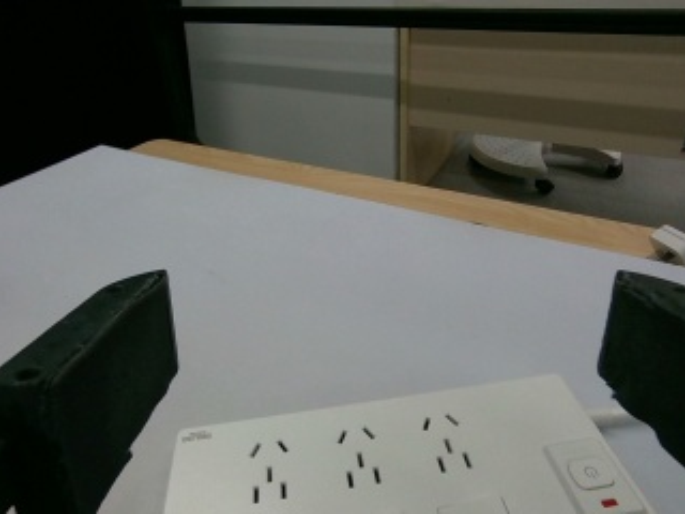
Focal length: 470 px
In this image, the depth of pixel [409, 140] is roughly 62.0 inches.
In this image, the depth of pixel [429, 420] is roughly 9.4 inches.
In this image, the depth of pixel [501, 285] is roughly 14.3 inches.
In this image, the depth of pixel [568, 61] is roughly 48.3 inches.
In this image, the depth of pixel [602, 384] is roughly 11.0 inches.
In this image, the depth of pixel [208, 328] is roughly 13.4 inches.
